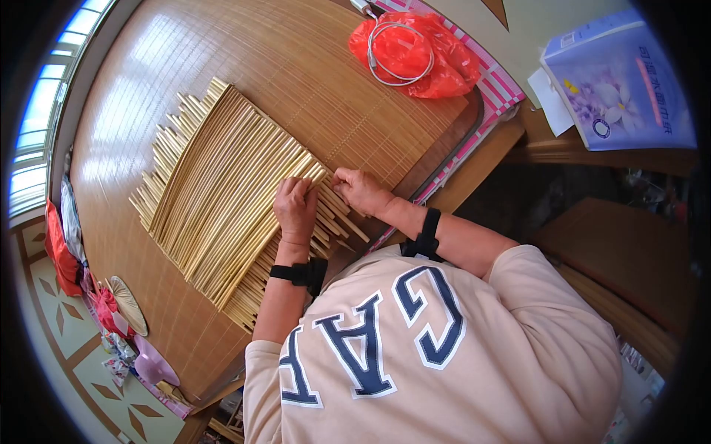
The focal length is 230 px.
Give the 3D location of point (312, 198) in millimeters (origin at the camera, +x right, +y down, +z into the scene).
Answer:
(-77, -35, 385)

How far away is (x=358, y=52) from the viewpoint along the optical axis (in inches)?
13.94

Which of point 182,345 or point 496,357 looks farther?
point 182,345

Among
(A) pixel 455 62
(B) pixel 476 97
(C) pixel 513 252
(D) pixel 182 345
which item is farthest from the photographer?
(D) pixel 182 345

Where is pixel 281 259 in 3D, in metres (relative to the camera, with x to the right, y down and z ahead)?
(-0.124, 0.065, 0.357)

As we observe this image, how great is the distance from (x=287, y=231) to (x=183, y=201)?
335mm

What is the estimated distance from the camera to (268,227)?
445 mm

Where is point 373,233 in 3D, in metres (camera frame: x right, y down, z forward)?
(0.032, 0.028, 0.461)

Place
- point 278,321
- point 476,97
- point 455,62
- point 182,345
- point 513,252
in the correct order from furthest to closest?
point 182,345 → point 476,97 → point 455,62 → point 278,321 → point 513,252

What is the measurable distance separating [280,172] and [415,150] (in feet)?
0.88

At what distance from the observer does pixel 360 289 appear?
267mm

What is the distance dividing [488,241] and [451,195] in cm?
17.9

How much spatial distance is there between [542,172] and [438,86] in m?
1.19

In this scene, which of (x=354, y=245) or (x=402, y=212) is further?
(x=354, y=245)

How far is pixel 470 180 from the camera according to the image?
0.44 m

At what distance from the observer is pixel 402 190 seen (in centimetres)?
43.7

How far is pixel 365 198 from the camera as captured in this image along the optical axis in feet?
1.18

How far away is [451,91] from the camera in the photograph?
349 mm

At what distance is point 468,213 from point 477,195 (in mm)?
141

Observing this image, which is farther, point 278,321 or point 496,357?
point 278,321

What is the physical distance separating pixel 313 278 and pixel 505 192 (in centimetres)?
133.5

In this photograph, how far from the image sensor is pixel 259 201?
17.24 inches

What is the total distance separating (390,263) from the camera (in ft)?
1.01
